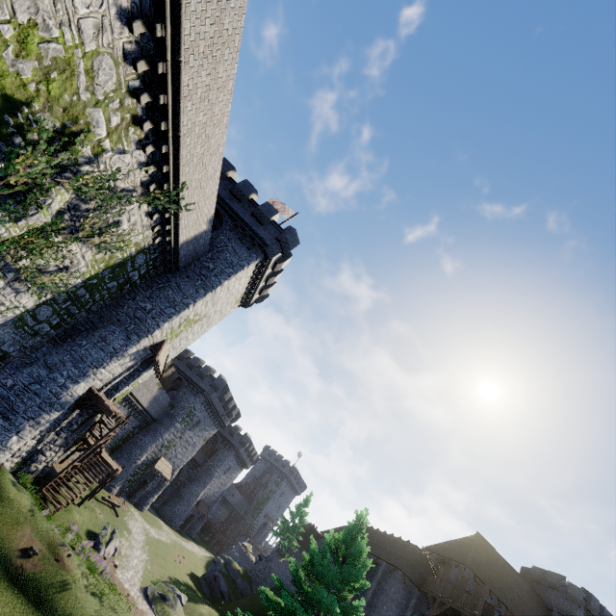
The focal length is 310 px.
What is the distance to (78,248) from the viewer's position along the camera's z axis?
43.2ft

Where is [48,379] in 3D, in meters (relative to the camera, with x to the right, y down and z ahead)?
(-12.89, 3.56, 15.30)

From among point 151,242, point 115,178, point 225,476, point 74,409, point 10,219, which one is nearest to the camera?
point 10,219

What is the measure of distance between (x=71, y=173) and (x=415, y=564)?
40285 mm

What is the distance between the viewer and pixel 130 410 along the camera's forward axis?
32875 millimetres

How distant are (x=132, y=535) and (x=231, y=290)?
1028 inches

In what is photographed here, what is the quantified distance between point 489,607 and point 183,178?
130 feet

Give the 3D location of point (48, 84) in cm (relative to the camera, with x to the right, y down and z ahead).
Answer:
(-672, -580, 798)

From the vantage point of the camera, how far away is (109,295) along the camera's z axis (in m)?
17.8

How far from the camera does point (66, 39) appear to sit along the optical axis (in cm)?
757

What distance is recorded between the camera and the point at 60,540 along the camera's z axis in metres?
14.9

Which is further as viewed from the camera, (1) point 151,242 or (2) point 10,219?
(1) point 151,242

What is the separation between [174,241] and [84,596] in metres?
17.3

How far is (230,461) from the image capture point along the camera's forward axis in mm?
55906

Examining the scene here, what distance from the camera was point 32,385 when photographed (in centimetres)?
1490

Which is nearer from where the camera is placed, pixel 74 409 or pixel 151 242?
pixel 151 242

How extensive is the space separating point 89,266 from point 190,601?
3042 cm

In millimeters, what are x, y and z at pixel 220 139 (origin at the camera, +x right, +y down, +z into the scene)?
(-3902, -7567, 13797)

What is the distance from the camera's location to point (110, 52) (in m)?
8.47

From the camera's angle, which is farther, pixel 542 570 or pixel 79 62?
pixel 542 570

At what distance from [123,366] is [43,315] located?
5715 mm

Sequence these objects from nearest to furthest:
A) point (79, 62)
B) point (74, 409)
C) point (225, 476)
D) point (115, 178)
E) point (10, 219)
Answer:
point (79, 62)
point (10, 219)
point (115, 178)
point (74, 409)
point (225, 476)

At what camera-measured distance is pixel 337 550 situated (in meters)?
16.5
